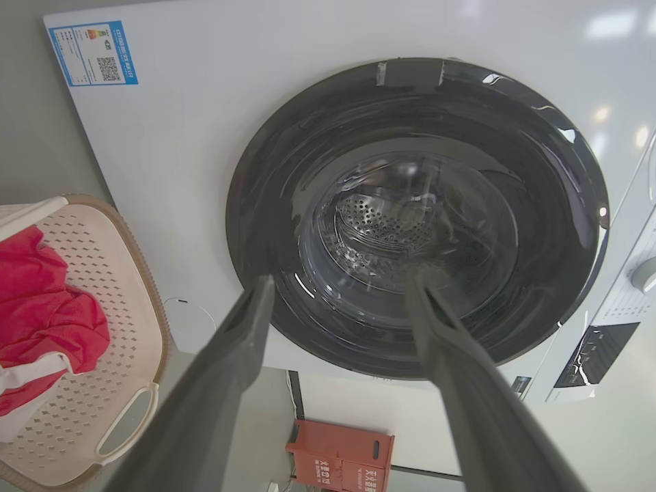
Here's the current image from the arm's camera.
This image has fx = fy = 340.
i need the depth for the laundry basket at (133, 321)
A. 67.0cm B. 28.1cm C. 43.4cm D. 103.4cm
C.
How far into the scene is the orange-red crate at (339, 454), counting from the camera?
A. 247.0cm B. 449.1cm C. 135.9cm
C.
Let me know the depth of the point at (157, 249).
A. 81.4cm B. 53.3cm
B.
